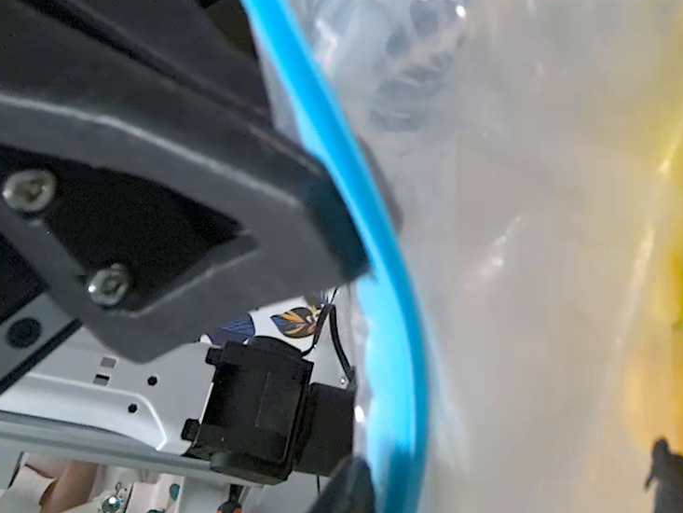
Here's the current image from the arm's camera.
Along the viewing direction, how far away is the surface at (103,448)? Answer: 51 cm
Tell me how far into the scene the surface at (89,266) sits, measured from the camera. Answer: 14 cm
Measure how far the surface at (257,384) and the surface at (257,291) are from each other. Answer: 41 cm
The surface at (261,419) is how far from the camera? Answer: 51 cm
